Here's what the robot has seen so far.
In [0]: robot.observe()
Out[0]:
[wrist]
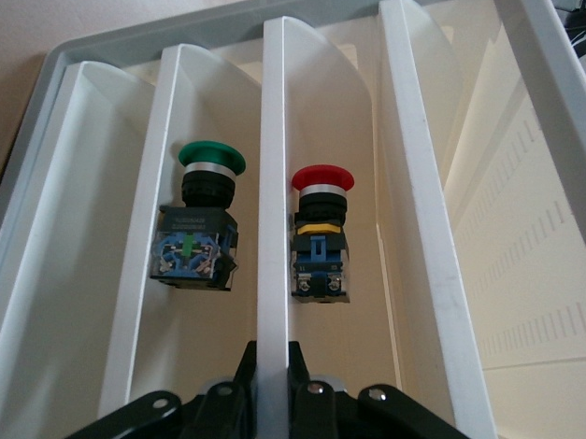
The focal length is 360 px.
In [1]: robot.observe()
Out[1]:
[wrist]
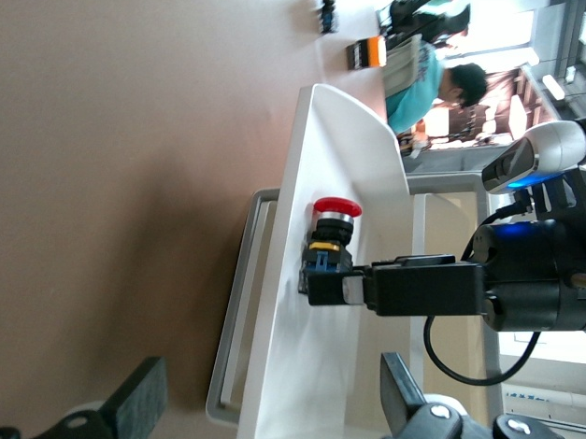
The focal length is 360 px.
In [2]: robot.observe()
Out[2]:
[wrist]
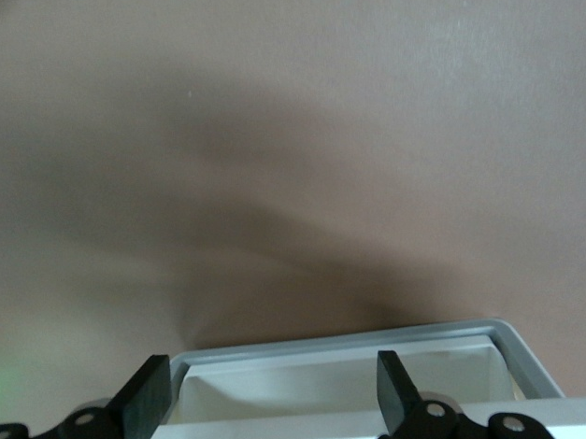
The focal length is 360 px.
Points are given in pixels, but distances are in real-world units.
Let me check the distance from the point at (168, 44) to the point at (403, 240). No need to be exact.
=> Approx. 0.21m
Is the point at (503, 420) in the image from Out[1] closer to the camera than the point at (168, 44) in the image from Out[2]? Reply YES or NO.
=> YES
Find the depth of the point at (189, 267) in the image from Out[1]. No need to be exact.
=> Approx. 0.38m
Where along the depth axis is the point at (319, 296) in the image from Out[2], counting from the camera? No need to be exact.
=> Approx. 0.29m
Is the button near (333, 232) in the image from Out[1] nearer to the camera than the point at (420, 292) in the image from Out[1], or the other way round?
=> The point at (420, 292) in the image from Out[1]
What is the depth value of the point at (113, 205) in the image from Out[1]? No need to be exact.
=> Approx. 0.29m
